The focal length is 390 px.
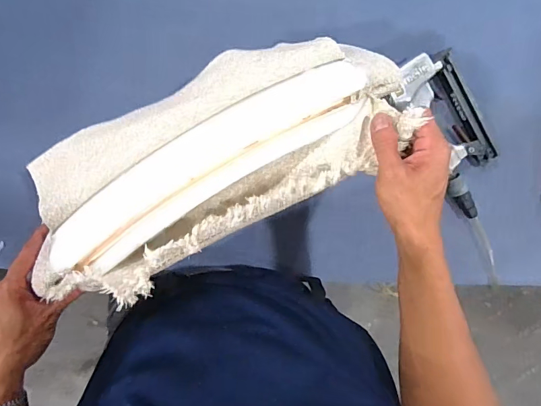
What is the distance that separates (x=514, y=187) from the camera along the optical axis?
647 mm

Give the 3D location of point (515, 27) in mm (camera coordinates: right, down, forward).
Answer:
(372, -267, 619)

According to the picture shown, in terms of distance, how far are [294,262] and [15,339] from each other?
378 mm

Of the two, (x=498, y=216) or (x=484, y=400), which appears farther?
(x=498, y=216)

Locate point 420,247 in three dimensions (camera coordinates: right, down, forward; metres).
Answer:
(0.135, 0.041, 0.361)

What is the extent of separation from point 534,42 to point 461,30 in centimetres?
12.0

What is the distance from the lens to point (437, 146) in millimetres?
358

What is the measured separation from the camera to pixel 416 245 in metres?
0.362

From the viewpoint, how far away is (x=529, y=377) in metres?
1.525

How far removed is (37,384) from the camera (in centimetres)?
121.7

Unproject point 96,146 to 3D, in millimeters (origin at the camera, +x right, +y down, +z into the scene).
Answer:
(-184, -60, 398)

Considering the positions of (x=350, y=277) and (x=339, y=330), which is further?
(x=350, y=277)

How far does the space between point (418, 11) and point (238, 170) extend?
1.321 ft

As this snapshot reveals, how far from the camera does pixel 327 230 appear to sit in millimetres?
598

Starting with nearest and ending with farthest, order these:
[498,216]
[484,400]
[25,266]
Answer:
[484,400] → [25,266] → [498,216]

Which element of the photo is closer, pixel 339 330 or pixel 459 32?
pixel 339 330

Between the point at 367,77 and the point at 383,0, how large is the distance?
26.0 cm

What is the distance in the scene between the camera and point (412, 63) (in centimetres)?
55.3

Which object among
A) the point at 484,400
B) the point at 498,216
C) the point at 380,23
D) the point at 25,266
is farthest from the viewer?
the point at 498,216

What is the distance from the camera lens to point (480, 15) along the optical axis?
610 mm

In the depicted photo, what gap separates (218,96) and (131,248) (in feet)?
0.586

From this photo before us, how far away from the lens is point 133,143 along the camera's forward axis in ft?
1.289

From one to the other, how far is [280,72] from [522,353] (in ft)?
5.240
